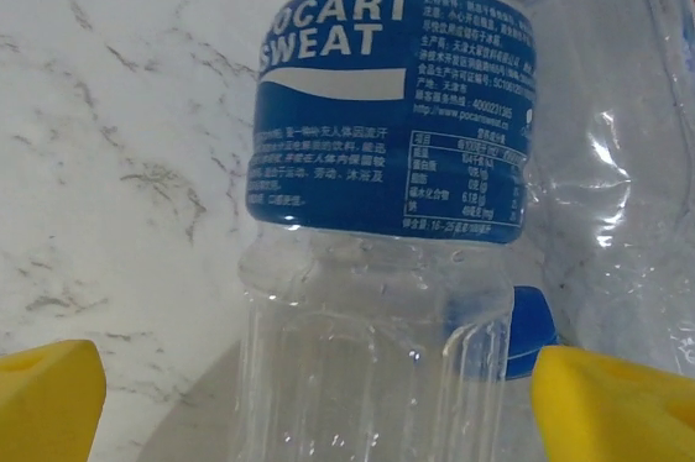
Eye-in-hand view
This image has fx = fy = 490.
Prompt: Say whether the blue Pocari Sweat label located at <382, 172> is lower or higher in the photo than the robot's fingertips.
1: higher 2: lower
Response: 1

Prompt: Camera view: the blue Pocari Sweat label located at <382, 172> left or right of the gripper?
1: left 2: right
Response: 2

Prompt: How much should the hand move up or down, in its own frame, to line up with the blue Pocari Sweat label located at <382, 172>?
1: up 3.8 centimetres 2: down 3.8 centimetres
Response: 1

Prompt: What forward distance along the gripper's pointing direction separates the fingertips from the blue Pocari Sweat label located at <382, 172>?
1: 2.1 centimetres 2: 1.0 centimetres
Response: 2

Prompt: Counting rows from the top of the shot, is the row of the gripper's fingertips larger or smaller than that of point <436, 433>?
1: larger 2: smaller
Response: 2

